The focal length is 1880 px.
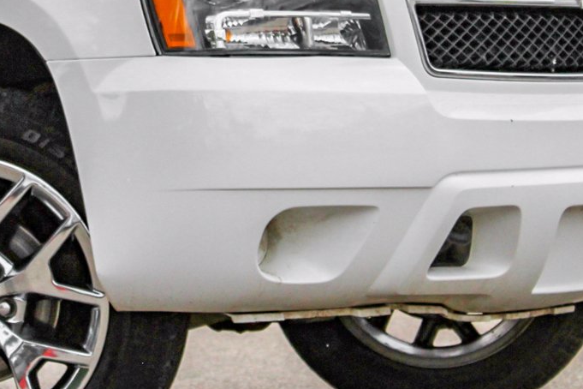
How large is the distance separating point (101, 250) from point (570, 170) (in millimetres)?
958

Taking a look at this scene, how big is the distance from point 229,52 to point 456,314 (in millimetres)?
847

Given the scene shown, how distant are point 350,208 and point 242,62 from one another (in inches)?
14.0

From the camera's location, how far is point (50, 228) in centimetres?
381

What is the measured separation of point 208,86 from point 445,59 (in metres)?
0.52

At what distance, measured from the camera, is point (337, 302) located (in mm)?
3746

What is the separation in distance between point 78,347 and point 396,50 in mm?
880

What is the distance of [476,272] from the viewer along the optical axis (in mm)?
3807

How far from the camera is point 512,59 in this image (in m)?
3.83

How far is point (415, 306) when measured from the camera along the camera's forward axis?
3.91 meters

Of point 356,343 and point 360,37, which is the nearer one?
point 360,37

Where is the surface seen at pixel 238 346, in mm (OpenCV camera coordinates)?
(-199, 567, 7054)

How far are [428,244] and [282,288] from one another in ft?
0.98

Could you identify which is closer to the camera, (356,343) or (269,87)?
(269,87)

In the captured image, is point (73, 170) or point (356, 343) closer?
point (73, 170)

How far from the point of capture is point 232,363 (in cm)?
651

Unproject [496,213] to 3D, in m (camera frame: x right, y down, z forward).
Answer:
(0.41, 0.04, 3.76)

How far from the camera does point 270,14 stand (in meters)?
3.60

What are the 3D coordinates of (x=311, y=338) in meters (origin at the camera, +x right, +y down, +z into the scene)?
(0.05, 0.39, 5.16)

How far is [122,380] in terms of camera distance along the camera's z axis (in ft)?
12.3

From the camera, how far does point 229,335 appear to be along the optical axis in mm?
7396
